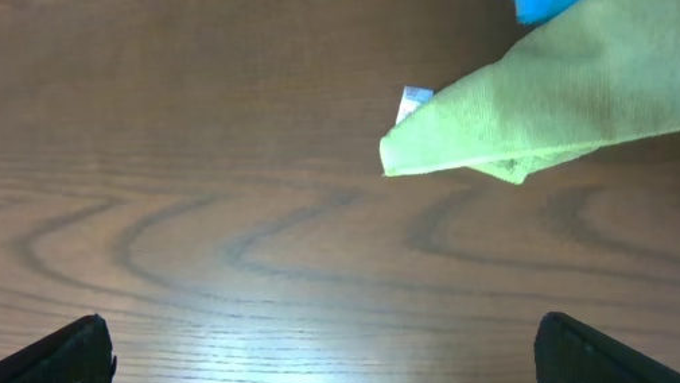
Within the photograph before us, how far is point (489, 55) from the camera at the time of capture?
1.029ft

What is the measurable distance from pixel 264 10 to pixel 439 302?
25.8cm

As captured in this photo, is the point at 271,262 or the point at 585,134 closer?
the point at 585,134

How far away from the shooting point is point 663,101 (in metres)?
0.25

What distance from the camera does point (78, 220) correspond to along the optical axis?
0.35 metres

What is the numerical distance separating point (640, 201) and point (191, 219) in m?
0.32

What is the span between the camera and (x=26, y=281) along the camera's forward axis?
35.7 cm

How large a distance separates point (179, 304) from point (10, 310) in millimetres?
160

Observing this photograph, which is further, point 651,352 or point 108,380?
point 651,352

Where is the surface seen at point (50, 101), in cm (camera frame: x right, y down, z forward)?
(-25.5, -7.9, 36.7)

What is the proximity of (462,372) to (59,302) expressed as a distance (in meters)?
0.32

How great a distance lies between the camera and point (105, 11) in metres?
0.37

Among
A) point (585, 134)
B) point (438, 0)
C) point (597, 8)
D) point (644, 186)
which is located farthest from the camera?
point (438, 0)

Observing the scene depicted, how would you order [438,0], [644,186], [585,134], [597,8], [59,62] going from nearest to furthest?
[597,8] < [585,134] < [644,186] < [438,0] < [59,62]

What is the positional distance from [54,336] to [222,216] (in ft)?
0.85

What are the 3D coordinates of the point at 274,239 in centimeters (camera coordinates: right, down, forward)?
(-5.0, 3.6, 32.7)

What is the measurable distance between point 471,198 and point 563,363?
22.7cm

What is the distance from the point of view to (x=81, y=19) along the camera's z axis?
0.37 metres

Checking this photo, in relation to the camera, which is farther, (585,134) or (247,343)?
(247,343)

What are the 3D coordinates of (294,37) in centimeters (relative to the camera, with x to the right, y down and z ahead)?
(-3.6, -12.0, 33.7)

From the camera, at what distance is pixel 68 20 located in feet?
1.22

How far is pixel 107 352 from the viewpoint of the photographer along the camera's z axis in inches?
3.65

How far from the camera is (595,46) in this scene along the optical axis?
0.815 feet
